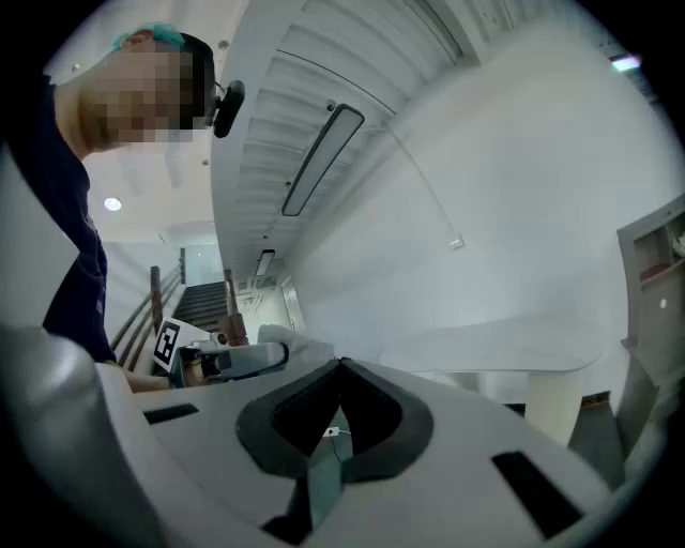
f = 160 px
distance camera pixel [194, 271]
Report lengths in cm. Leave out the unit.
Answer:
376.3
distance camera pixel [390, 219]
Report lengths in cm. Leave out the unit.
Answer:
128.5
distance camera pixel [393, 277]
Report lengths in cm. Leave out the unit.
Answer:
135.4
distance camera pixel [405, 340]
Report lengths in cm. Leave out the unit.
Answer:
133.3
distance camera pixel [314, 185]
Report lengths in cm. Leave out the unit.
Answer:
125.5
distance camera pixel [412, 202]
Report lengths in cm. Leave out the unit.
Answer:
110.4
